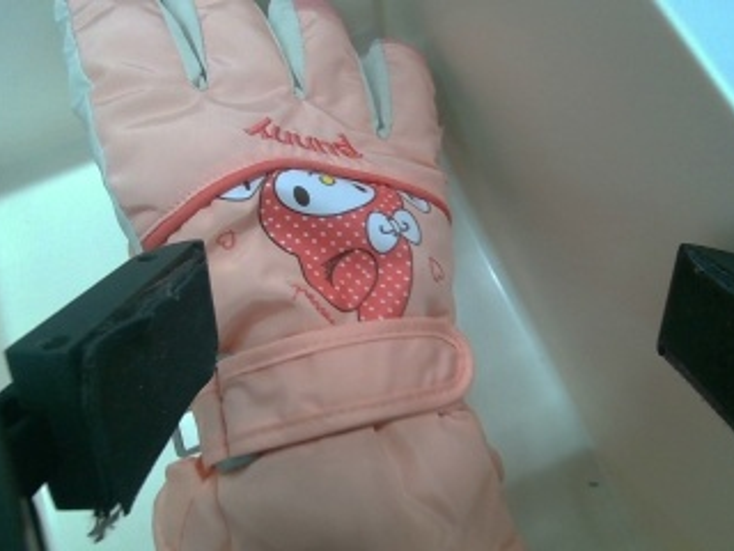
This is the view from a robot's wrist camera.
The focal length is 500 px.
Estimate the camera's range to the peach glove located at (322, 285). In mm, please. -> 134 millimetres.
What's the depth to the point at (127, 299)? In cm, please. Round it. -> Estimated at 7 centimetres.
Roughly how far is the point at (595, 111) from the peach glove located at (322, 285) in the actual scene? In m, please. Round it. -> They're about 0.08 metres apart.
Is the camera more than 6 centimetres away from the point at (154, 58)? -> Yep
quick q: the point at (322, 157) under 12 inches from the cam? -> Yep
